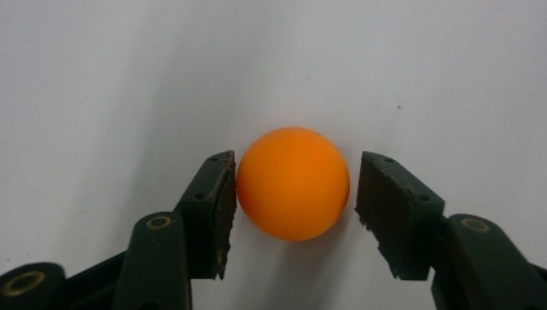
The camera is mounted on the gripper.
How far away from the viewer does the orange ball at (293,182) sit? approx. 8.1 cm
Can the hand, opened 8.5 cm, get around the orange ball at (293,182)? yep
